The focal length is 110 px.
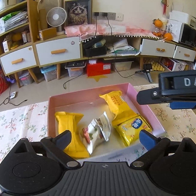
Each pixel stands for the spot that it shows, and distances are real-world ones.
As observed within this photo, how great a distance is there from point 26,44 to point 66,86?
21.52 inches

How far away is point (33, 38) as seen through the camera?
71.6 centimetres

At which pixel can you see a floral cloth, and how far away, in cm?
(15, 126), 28.0 cm

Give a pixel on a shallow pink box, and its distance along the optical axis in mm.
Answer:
(152, 117), 259 mm

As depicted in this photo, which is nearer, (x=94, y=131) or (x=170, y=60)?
(x=94, y=131)

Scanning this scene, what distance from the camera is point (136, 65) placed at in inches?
48.68

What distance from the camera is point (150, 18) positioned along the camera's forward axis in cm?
97.8

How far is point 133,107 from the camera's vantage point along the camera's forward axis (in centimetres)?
33.4

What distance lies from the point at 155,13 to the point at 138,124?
4.604ft

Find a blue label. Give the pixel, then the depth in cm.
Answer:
[137, 123], 25.9 cm

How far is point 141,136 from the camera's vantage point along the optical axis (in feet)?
0.392

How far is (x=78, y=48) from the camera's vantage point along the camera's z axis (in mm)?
867

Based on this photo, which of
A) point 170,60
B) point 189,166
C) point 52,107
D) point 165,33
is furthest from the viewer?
point 170,60

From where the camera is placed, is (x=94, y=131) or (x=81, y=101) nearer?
(x=94, y=131)

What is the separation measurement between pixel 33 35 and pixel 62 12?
301 mm

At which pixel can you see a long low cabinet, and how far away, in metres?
[57, 51], 0.830 metres

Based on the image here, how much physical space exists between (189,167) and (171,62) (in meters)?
1.540

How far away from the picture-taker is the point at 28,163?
0.161 feet

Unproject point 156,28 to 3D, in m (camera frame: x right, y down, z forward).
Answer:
(0.675, -0.834, 1.014)

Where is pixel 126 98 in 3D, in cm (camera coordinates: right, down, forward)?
(9.4, 0.3, 36.2)

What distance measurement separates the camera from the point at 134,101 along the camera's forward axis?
339 millimetres

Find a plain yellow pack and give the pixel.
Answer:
(69,120)

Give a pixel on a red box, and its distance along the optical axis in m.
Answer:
[98,68], 1.036 m
